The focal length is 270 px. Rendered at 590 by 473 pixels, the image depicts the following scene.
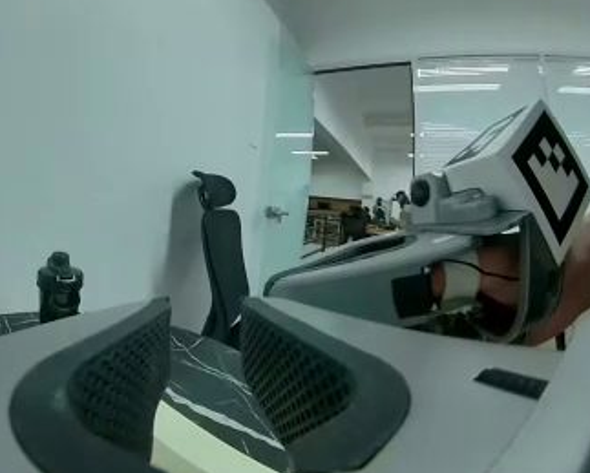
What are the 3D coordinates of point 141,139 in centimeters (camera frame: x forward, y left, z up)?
(90.6, 58.7, 36.8)

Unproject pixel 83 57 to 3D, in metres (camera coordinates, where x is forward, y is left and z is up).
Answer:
(0.577, 0.658, 0.568)

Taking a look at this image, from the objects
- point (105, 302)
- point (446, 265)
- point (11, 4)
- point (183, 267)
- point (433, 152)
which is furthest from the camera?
point (433, 152)

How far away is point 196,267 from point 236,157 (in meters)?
0.695

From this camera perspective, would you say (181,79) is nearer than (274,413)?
No

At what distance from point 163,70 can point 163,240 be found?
30.11 inches

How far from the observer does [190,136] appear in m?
1.178

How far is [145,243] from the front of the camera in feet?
3.403

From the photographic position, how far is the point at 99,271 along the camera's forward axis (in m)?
0.850

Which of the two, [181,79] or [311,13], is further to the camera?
[311,13]

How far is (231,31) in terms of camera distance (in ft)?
4.355

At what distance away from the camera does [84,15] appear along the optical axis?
0.524 metres

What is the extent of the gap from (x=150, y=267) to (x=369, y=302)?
3.785ft

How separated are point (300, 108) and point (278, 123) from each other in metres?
0.477

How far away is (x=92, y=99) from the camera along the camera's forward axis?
65.8 centimetres

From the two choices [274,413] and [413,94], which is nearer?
[274,413]

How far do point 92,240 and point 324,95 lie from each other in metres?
3.416

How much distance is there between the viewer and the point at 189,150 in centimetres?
118.3

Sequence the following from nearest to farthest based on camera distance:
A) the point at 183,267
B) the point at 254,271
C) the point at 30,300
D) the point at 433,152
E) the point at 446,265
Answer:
the point at 446,265
the point at 30,300
the point at 183,267
the point at 254,271
the point at 433,152

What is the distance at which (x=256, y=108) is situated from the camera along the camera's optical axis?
1.731 meters

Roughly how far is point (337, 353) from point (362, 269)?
0.069 metres

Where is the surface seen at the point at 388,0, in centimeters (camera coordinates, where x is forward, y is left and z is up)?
(198.0, -100.4, 198.9)

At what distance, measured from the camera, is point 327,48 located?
232.8 cm
